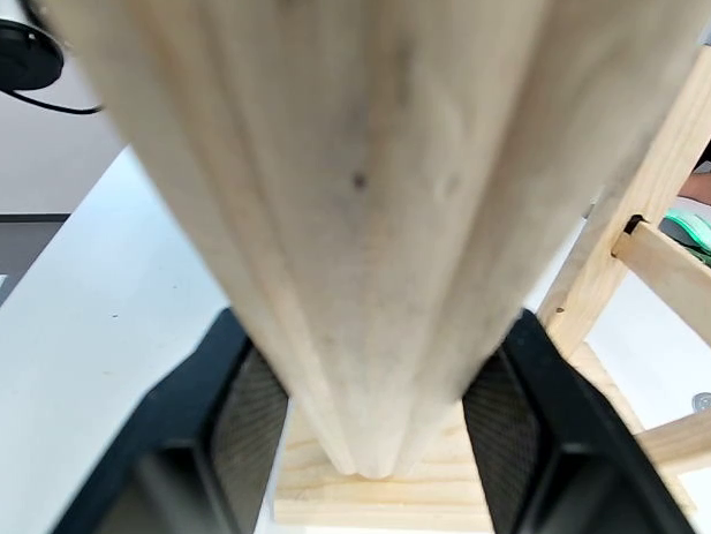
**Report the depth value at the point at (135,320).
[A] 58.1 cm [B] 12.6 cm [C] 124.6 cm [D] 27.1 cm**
D

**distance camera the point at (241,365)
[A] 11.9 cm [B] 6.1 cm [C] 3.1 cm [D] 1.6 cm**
B

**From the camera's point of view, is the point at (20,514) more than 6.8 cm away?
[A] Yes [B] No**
A

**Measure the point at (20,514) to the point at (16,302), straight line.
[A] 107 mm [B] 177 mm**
B

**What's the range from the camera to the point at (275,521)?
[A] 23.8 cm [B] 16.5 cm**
B

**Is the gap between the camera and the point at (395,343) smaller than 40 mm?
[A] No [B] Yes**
A

